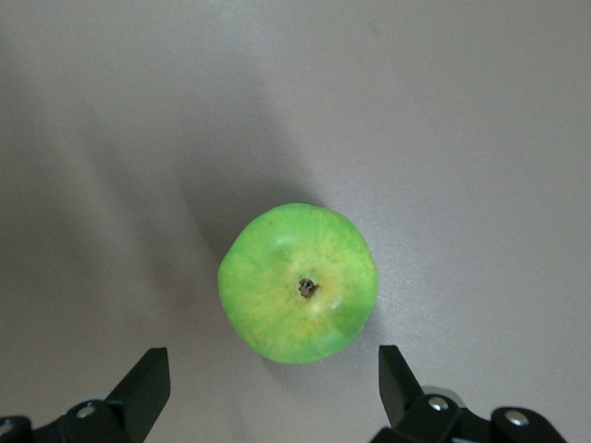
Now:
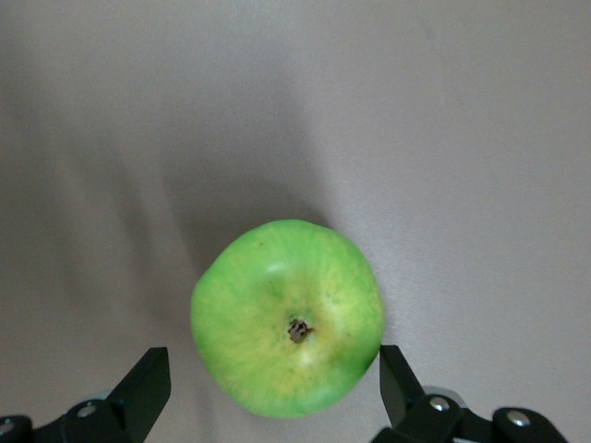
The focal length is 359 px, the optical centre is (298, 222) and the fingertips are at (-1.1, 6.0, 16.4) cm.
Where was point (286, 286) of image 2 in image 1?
[293, 252]
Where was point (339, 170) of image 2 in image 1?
[312, 156]
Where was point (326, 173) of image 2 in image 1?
[301, 160]
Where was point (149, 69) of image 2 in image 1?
[139, 90]
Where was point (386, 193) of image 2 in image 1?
[355, 171]
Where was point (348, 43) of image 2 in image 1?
[307, 48]
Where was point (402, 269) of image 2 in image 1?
[376, 234]
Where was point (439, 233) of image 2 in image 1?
[404, 200]
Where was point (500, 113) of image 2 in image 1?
[445, 92]
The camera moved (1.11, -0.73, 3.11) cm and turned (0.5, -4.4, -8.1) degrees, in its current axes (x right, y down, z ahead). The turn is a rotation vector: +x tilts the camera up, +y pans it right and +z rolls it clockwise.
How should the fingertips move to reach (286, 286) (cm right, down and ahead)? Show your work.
Match in image 1: (293, 252)
Lens distortion: small
Without the rotation = (293, 252) rotated by (-0.5, 4.4, 8.1) degrees = (316, 256)
Shift in x = 316 - 286 = 30 px
Pixels from centre = 316 - 298 = 18 px
Depth = (focal length * move right - pixels from centre * move ahead) / shift = (359 * 1.11 - 18 * 3.11) / 30 = (398.49 - 55.98) / 30 = 342.51 / 30 = 11.4 cm
Right of the camera = (x - centre x) * depth / focal length = (286 - 298) * 11.4 / 359 = -0.4 cm
Down from the camera = (y - centre y) * depth / focal length = (286 - 222) * 11.4 / 359 = 2.0 cm
From the fingertips = (right, down, depth) - fingertips = (-0.4, 2.0, 11.4) - (-1.1, 6.0, 16.4) = (0.7, -4.0, -5.0) cm
Between the fingers? no
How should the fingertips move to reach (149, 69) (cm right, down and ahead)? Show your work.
Match in image 1: (139, 90)
Lens distortion: small
Without the rotation = (139, 90) rotated by (-0.5, 4.4, 8.1) degrees = (190, 79)
Shift in x = 190 - 149 = 41 px
Pixels from centre = 190 - 298 = -108 px
Depth = (focal length * move right - pixels from centre * move ahead) / shift = (359 * 1.11 - (-108) * 3.11) / 41 = (398.49 - (-335.88)) / 41 = 734.37 / 41 = 17.9 cm
Right of the camera = (x - centre x) * depth / focal length = (149 - 298) * 17.9 / 359 = -7.4 cm
Down from the camera = (y - centre y) * depth / focal length = (69 - 222) * 17.9 / 359 = -7.6 cm
From the fingertips = (right, down, depth) - fingertips = (-7.4, -7.6, 17.9) - (-1.1, 6.0, 16.4) = (-6.3, -13.6, 1.5) cm
Between the fingers? no
